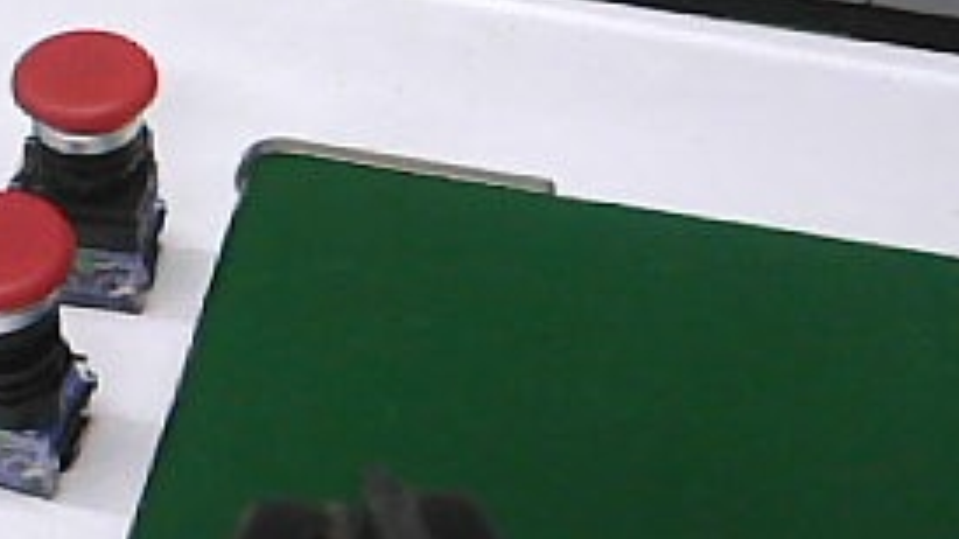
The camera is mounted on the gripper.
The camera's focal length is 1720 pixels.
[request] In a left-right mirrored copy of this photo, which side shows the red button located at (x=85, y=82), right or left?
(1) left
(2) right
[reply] (2) right
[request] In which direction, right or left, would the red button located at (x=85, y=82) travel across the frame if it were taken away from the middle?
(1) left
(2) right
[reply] (1) left
